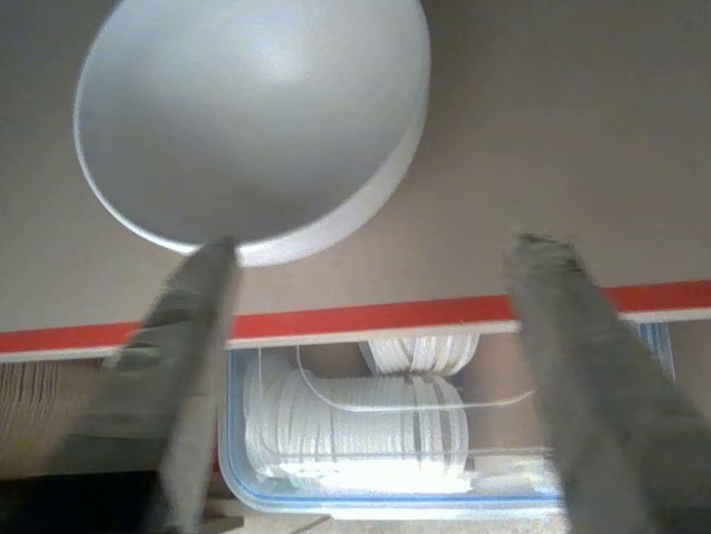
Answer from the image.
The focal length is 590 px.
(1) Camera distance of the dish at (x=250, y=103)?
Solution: It's 23.0 centimetres away.
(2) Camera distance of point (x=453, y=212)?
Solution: It's 21.7 centimetres away.
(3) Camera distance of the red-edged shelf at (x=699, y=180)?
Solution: It's 20.3 centimetres away.
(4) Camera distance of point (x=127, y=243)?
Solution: It's 24.0 centimetres away.
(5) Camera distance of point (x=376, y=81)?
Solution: It's 21.1 centimetres away.
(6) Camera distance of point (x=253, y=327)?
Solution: It's 22.0 centimetres away.
